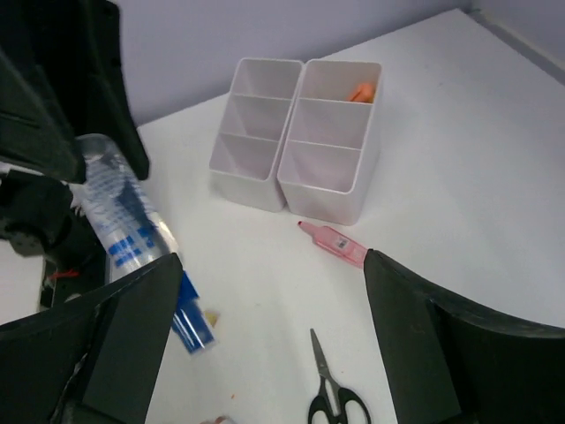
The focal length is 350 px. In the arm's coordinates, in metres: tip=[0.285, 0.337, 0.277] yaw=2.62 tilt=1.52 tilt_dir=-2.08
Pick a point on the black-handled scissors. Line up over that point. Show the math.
Black-handled scissors: at (344, 395)
Spot straight below the gripper: (321, 381)
Gap right in the picture ≈ 0.022 m
Gap up in the picture ≈ -0.014 m
Picture right, in the arm's axes = (cos(yaw), sin(yaw)) = (cos(2.62), sin(2.62)) = (-0.867, 0.498)
Picture up, in the arm's axes = (-sin(yaw), cos(yaw)) = (-0.498, -0.867)
Move = gap right · picture right + gap up · picture up = 0.022 · (-0.867, 0.498) + (-0.014) · (-0.498, -0.867) = (-0.012, 0.023) m
Target = tip + move = (0.285, 0.337) + (-0.012, 0.023) = (0.273, 0.360) m
Distance to move = √((-0.012)² + 0.023²) = 0.026 m
Lined up before the move (within 0.02 m)? 0.026 ≥ 0.02, so no
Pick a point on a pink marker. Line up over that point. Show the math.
Pink marker: at (327, 238)
Spot straight below the gripper: (321, 381)
Gap right in the picture ≈ 0.019 m
Gap up in the picture ≈ 0.157 m
Picture right, in the arm's axes = (cos(yaw), sin(yaw)) = (cos(2.62), sin(2.62)) = (-0.867, 0.498)
Picture up, in the arm's axes = (-sin(yaw), cos(yaw)) = (-0.498, -0.867)
Move = gap right · picture right + gap up · picture up = 0.019 · (-0.867, 0.498) + 0.157 · (-0.498, -0.867) = (-0.095, -0.127) m
Target = tip + move = (0.285, 0.337) + (-0.095, -0.127) = (0.190, 0.210) m
Distance to move = √((-0.095)² + (-0.127)²) = 0.159 m
Lined up before the move (within 0.02 m)? 0.159 ≥ 0.02, so no
